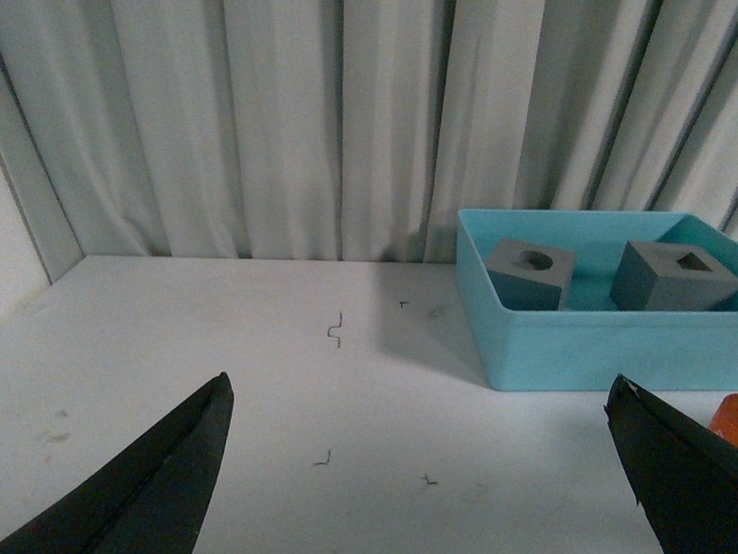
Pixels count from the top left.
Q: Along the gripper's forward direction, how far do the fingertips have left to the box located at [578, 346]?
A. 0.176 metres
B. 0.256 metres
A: B.
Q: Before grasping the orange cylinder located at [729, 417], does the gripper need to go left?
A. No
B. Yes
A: A.
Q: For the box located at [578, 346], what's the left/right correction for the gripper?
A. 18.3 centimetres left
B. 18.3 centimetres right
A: B.
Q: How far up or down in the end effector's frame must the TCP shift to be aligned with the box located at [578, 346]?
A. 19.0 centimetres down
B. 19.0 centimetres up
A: A.
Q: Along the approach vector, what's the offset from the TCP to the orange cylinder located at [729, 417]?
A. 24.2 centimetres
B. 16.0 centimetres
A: B.
